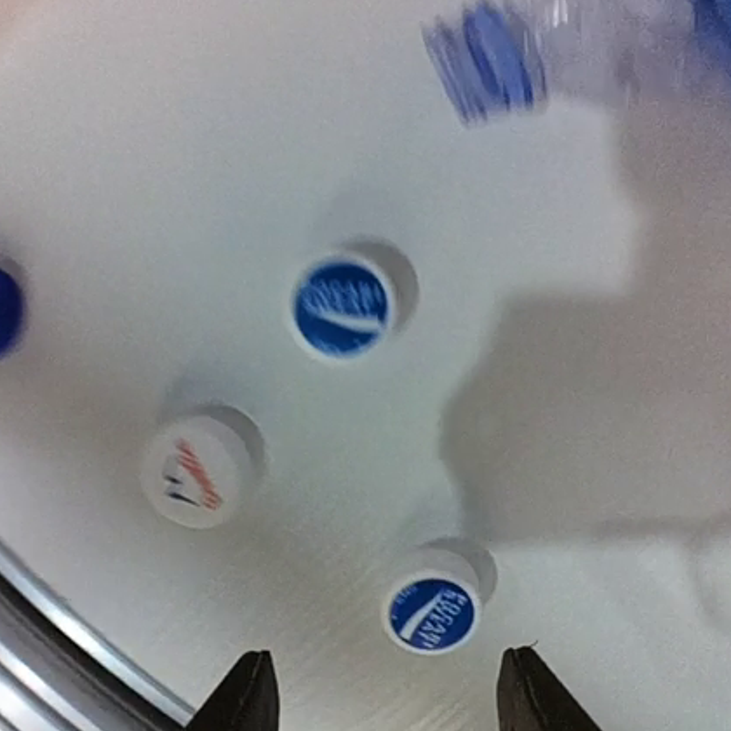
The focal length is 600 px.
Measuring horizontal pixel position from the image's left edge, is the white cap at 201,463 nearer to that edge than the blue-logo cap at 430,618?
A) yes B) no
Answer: A
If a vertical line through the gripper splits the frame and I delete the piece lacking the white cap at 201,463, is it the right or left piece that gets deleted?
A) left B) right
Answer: B
